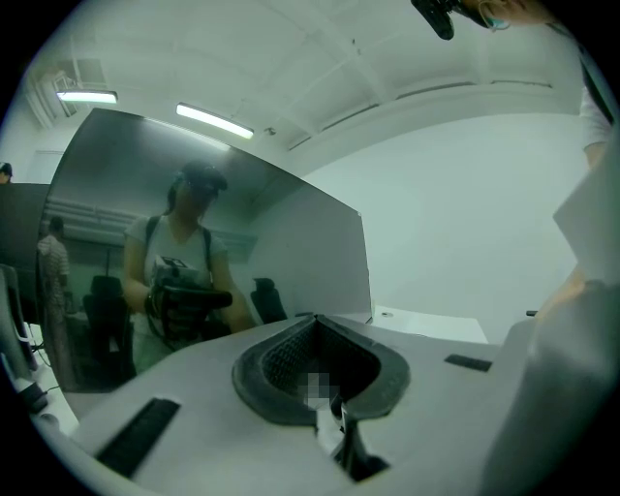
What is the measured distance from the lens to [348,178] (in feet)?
6.217

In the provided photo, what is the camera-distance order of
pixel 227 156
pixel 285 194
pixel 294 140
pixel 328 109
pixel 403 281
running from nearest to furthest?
1. pixel 227 156
2. pixel 285 194
3. pixel 403 281
4. pixel 328 109
5. pixel 294 140

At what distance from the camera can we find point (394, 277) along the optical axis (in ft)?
4.606

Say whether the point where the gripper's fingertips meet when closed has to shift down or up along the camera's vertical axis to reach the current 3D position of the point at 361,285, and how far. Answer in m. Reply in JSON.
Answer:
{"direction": "down", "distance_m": 0.062}

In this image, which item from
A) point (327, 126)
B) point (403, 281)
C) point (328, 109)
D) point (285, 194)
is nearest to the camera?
point (285, 194)

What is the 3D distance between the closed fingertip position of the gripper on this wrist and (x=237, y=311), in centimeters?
9.9

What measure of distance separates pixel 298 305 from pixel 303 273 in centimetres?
5.1

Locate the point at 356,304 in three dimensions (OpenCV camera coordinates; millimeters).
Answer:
(110, 156, 357)

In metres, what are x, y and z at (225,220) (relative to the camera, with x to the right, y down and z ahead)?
(-0.099, -0.027, 0.149)

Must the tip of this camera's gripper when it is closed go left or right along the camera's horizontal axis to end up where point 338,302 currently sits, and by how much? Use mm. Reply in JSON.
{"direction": "right", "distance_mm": 45}

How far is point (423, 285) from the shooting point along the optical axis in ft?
3.938

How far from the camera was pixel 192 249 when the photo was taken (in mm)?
119

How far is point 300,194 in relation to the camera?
25.6 cm

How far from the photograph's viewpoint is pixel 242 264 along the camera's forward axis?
0.158m

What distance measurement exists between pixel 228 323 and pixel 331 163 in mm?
2444

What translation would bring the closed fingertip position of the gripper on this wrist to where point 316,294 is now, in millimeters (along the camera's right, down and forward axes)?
(-3, 34, 137)

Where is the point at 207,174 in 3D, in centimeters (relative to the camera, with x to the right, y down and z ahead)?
(-12.0, -8.0, 13.6)

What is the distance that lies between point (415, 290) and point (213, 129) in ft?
13.109

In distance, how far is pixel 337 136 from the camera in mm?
2339

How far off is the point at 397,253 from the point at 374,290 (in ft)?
1.584

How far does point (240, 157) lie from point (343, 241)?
0.894 ft

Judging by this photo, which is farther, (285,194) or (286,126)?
(286,126)

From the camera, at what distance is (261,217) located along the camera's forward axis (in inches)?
7.34

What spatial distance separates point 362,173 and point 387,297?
1.540 m

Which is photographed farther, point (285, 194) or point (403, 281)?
point (403, 281)

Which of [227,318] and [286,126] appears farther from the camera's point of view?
[286,126]

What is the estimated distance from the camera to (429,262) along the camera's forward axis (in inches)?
46.62
